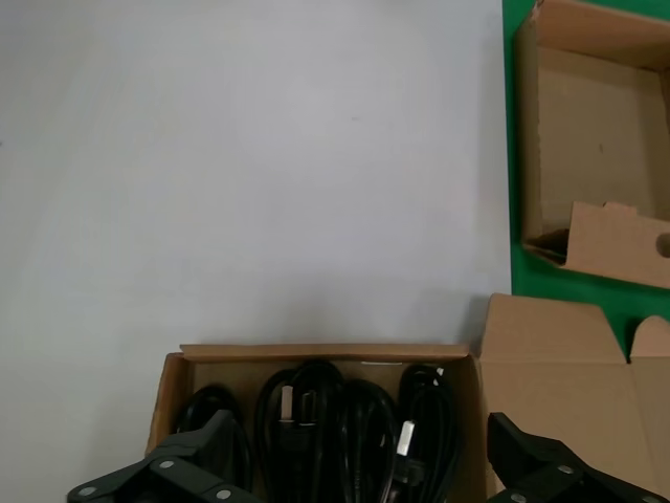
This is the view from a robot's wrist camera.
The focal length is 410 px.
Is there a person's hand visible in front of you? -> No, there is no person's hand in view.
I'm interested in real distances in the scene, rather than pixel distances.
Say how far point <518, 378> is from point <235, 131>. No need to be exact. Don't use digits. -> Two hundred eighty millimetres
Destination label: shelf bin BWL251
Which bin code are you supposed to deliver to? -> BWL251
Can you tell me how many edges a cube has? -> Twelve edges
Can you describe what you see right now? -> An open cardboard box of coiled black cables sits near black gripper parts at the bottom, with a pale surface above it and another open cardboard box on a green surface to the right.
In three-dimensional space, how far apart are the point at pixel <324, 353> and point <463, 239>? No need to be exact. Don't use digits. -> One hundred sixty-four millimetres
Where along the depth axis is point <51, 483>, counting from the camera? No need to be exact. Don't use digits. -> Two hundred forty-two millimetres
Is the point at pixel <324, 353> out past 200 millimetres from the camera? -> Yes
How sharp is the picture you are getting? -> Slightly soft and grainy
